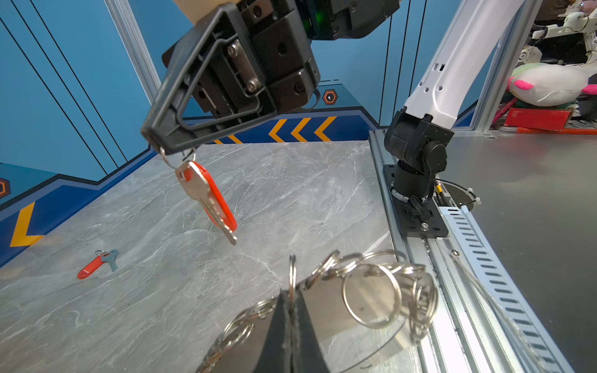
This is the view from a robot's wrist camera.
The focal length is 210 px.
**Question:** What is the depth gap between the gripper fingertips and the key at (x=108, y=258), along the approach direction only?
**Answer:** It's 22.1cm.

**Question:** Do I correct left or right to get aligned with the key at (x=108, y=258)?
**Answer:** Left!

